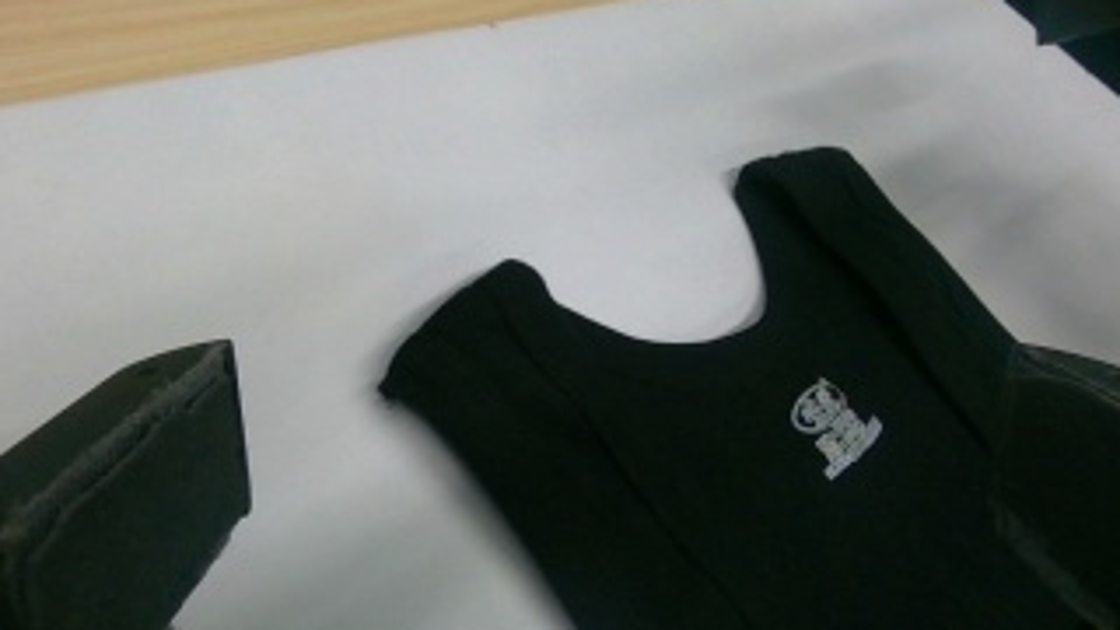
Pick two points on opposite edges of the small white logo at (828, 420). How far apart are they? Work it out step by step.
Physical size ≈ 2.3 cm
Opposite edges: (803, 392), (859, 455)
Size in pixels = √((859 - 803)² + (455 - 392)²) = 84 px
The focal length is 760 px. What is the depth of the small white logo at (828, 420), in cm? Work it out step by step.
Depth = focal length × physical size / size in pixels = 760 × 2.3 / 84 = 20.8 cm
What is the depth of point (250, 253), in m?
0.19
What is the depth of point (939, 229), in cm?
30.5
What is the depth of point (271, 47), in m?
0.26
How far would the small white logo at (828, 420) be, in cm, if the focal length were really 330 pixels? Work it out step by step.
Depth = focal length × physical size / size in pixels = 330 × 2.3 / 84 = 9.0 cm
